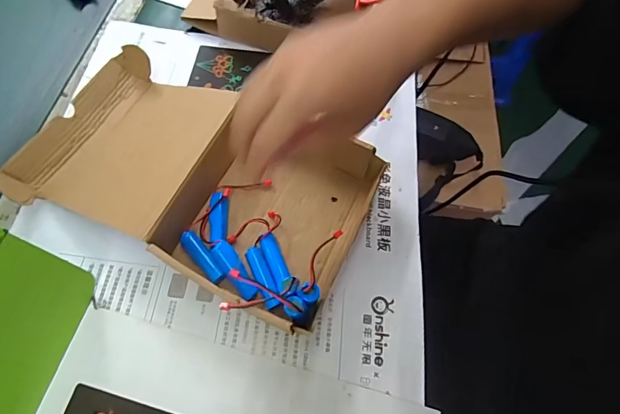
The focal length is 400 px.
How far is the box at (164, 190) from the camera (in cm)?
36.5
